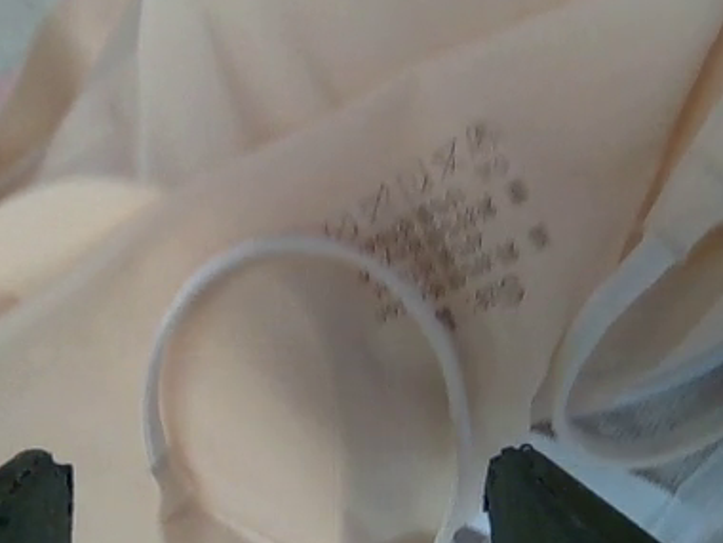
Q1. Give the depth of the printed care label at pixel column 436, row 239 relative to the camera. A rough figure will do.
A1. about 0.13 metres

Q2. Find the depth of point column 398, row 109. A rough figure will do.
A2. about 0.13 metres

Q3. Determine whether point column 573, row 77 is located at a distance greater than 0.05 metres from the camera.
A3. yes

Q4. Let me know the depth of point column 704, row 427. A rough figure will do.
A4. about 0.15 metres

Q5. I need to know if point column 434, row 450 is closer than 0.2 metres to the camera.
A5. yes

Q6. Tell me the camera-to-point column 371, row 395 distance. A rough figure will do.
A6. about 0.13 metres

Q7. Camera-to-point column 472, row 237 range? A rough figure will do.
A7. about 0.13 metres

